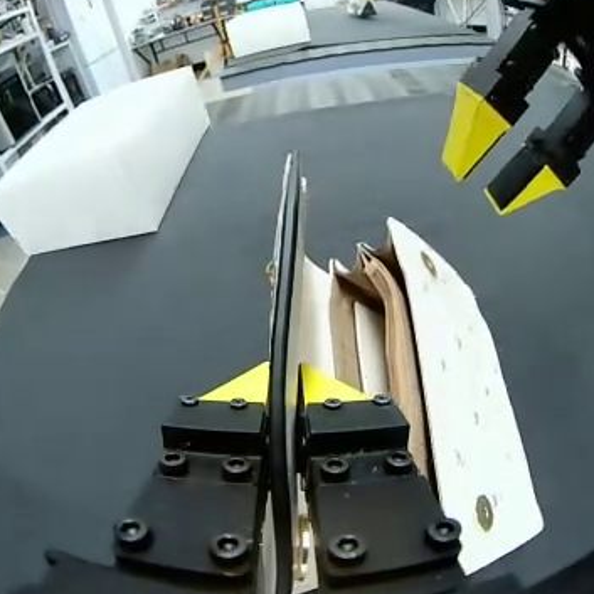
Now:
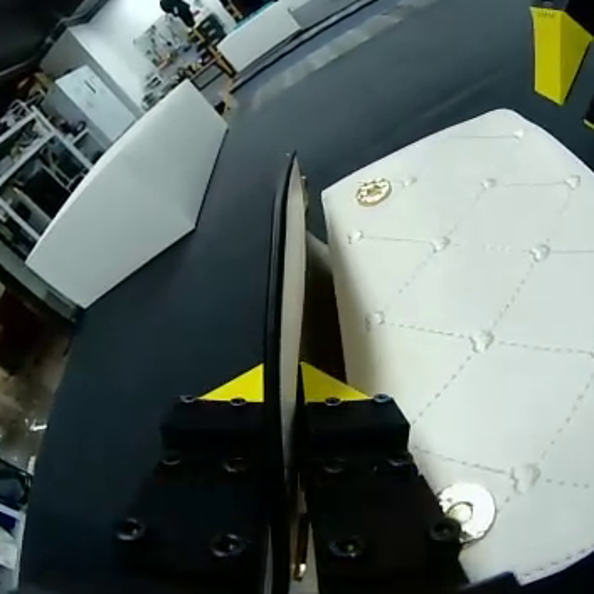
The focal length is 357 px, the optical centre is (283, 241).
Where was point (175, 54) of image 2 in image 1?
[180, 0]
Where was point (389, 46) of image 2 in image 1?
[385, 120]
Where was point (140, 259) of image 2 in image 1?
[97, 233]
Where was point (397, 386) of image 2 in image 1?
hidden
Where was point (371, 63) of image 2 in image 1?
[362, 131]
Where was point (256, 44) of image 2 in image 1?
[262, 37]
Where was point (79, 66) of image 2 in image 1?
out of view
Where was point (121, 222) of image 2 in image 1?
[93, 198]
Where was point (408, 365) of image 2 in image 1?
hidden
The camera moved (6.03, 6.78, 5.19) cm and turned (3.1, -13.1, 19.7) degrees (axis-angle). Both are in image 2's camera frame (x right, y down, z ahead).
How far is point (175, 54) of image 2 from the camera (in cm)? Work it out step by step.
In image 1: (180, 0)
Lens distortion: too large to triangulate
Estimated depth: about 450.5 cm
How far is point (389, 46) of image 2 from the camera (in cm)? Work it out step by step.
In image 1: (385, 120)
Lens distortion: too large to triangulate
Estimated depth: about 51.6 cm
